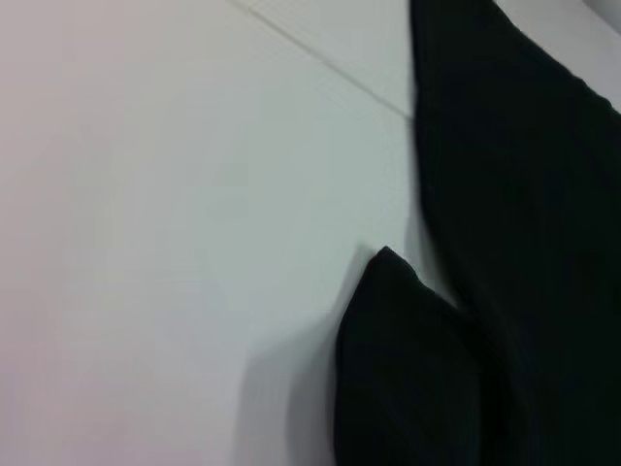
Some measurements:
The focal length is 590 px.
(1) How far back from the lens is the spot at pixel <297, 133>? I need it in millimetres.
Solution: 308 millimetres
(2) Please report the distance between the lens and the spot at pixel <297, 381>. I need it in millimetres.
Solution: 226 millimetres
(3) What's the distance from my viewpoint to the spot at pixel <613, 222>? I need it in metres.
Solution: 0.497 metres
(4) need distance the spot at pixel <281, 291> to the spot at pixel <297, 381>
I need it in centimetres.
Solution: 3.8 centimetres
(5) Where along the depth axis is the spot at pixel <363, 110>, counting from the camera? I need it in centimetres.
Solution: 36.1 centimetres
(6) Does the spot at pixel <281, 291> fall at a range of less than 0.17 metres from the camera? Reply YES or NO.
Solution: NO
